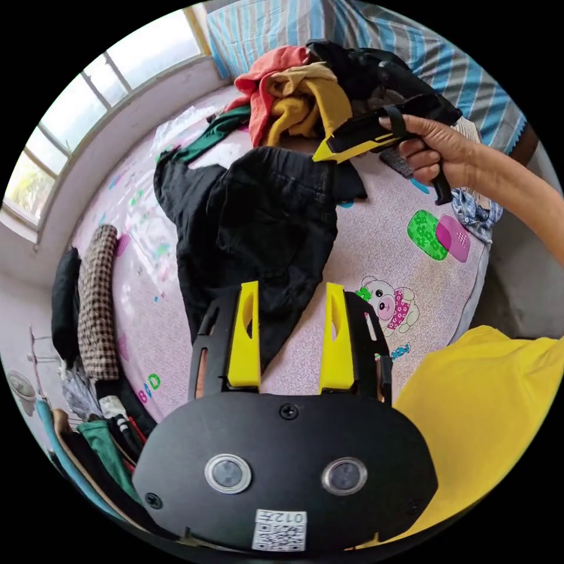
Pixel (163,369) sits thirty-one centimetres from the camera.
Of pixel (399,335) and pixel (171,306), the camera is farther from pixel (171,306).
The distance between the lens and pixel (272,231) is thirty-one centimetres.
